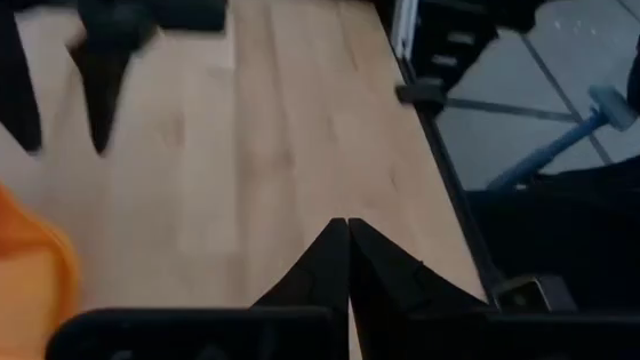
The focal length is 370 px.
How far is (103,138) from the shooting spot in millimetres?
210

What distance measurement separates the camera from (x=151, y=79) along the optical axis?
327 millimetres

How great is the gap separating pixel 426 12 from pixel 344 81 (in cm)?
21.4

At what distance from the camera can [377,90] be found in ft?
1.34

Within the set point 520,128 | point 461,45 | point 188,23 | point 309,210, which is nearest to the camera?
point 188,23

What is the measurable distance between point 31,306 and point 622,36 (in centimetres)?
376.7

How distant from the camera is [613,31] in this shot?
2798 millimetres

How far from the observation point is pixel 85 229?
0.789 ft

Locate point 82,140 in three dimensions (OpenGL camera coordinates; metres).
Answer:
(-0.179, 0.030, -0.276)

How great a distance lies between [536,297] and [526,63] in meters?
2.28

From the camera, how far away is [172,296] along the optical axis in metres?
0.23

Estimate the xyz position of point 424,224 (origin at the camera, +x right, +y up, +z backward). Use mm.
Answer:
(91, -39, -323)

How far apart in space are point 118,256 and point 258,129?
153 mm

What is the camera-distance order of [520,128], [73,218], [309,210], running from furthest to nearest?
[520,128]
[309,210]
[73,218]

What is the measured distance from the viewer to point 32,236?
20.5 centimetres

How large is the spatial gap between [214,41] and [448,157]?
269mm

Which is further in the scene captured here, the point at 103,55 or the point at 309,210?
the point at 309,210

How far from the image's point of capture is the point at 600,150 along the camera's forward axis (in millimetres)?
1840

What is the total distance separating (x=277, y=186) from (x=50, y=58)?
22.1 centimetres

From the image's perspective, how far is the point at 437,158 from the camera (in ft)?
1.23

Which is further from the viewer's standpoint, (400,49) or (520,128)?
(520,128)

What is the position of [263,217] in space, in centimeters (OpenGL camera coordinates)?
(-4.3, -2.9, -28.3)
